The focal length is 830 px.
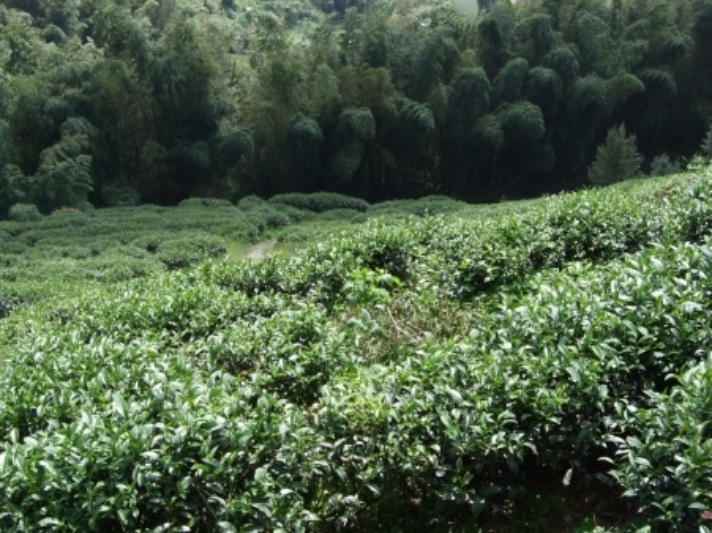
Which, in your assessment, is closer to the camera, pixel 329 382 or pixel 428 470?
pixel 428 470

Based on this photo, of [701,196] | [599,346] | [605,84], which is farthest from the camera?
[605,84]

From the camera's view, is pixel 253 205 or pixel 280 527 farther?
pixel 253 205

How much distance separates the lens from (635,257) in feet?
18.8

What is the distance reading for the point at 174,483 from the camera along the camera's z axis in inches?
132

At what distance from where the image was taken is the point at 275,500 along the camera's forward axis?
11.0 ft

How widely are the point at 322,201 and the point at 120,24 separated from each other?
9698mm

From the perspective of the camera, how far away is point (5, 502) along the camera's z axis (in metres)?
3.32

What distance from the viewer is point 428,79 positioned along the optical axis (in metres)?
29.7

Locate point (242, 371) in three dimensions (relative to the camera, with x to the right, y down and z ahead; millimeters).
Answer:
(-678, 626, 4939)

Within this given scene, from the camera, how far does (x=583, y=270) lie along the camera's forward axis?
220 inches

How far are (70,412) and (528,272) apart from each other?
12.2 ft

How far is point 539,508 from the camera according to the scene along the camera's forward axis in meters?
3.84

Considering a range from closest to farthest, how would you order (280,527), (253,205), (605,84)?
(280,527) < (253,205) < (605,84)

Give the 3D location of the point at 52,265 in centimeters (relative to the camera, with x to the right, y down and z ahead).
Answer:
(-518, -1, 1400)

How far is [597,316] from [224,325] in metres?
2.72

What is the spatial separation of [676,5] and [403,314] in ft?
101

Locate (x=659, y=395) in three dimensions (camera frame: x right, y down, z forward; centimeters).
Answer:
(127, 54, 355)

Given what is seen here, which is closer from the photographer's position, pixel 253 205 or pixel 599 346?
pixel 599 346

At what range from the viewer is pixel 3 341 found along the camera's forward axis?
25.7 feet

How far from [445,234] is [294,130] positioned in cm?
2155

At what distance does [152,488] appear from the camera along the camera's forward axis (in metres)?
3.27

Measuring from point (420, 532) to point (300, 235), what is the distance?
52.9 feet
